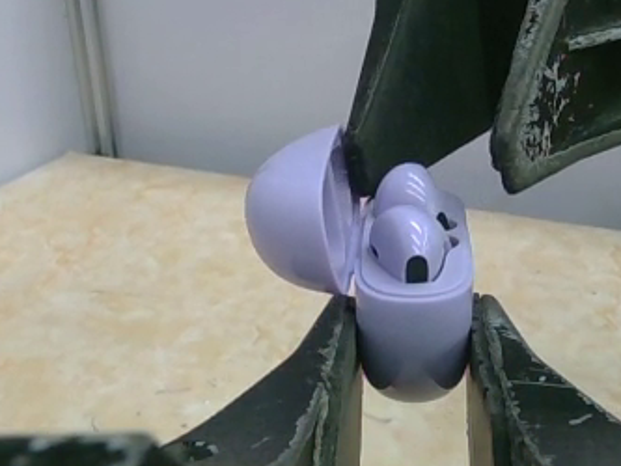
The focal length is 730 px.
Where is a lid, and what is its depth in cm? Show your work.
Pixel: (303, 207)
Opposite edges: (302, 138), (302, 286)
Span in pixels = 286 − 138 = 148 px
Real span ≈ 2.6 cm
Depth = focal length × real span / span in pixels = 730 × 2.6 / 148 = 12.8 cm
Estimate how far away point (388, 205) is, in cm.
12.8
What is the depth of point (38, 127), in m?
0.864
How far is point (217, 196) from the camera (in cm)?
81.0
